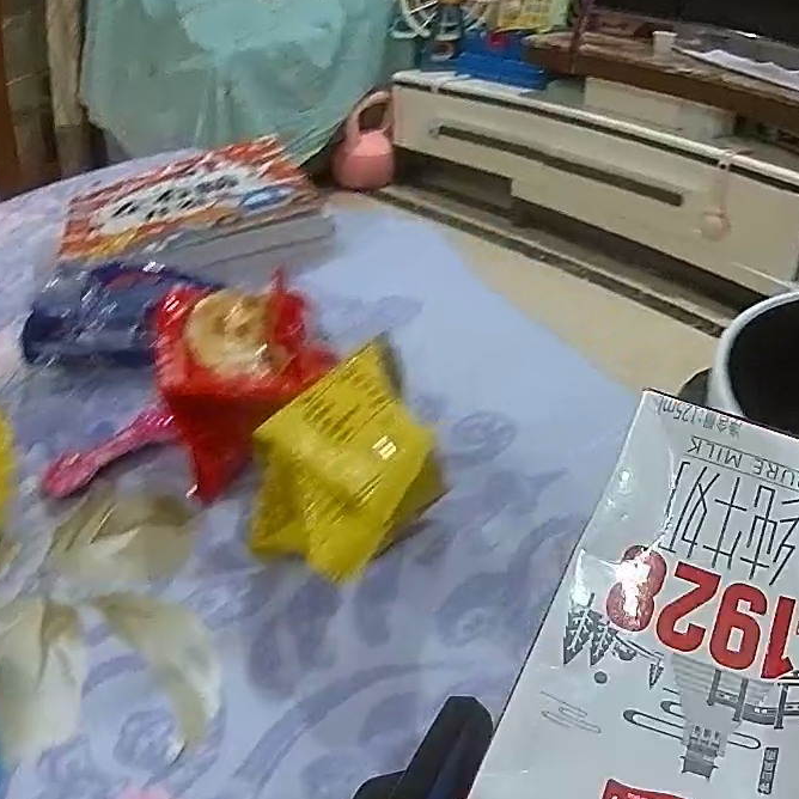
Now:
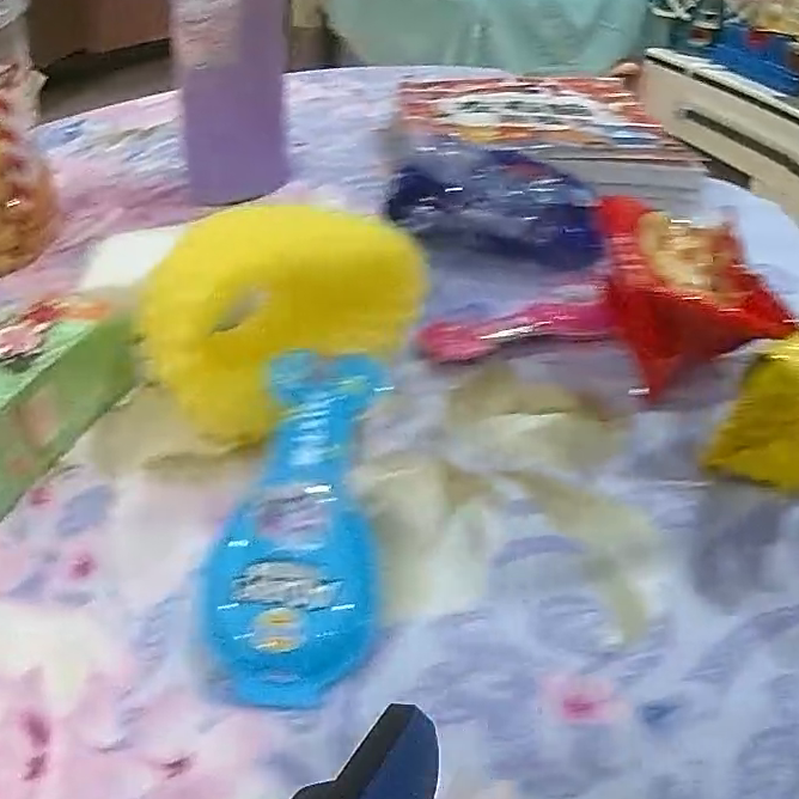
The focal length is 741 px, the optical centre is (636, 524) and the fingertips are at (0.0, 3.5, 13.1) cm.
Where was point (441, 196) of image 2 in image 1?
[59, 328]
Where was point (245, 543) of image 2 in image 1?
out of view
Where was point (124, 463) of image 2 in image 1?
out of view
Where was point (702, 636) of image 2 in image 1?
[253, 729]
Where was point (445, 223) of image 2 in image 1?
[70, 351]
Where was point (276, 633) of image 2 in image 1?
out of view
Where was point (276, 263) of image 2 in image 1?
out of view
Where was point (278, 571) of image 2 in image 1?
out of view
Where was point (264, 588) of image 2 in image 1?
out of view
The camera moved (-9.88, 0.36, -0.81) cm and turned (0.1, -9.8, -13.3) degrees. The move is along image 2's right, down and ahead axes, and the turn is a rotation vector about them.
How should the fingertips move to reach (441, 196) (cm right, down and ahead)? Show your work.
Same point in image 1: (59, 328)
Lens distortion: too large to triangulate
Depth ≈ 28.5 cm
Right of the camera ≈ -8.3 cm
Down from the camera ≈ -14.0 cm
Offset = (right, down, depth) − fingertips = (-8.3, -14.0, 28.5) − (0.0, 3.5, 13.1) = (-8.3, -17.5, 15.4) cm
Between the fingers? no
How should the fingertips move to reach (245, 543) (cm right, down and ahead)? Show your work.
Same point in image 1: out of view, so can't triangulate
Depth ≈ 16.6 cm
Right of the camera ≈ -9.7 cm
Down from the camera ≈ 0.5 cm
Offset = (right, down, depth) − fingertips = (-9.7, 0.5, 16.6) − (0.0, 3.5, 13.1) = (-9.7, -3.0, 3.5) cm
Between the fingers? no
